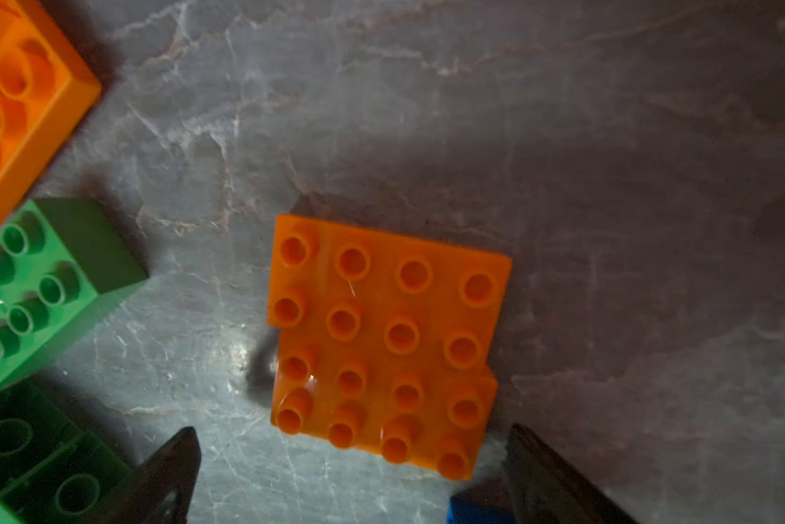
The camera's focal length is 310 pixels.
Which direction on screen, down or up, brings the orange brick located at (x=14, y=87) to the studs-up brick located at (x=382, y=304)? Down
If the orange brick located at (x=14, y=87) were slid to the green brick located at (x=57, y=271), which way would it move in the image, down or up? Down
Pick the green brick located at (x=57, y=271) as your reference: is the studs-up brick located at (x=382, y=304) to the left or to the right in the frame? Right
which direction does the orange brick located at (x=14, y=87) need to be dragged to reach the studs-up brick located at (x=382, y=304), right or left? Right
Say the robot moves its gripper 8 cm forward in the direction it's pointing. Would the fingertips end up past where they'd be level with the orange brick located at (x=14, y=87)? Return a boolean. True
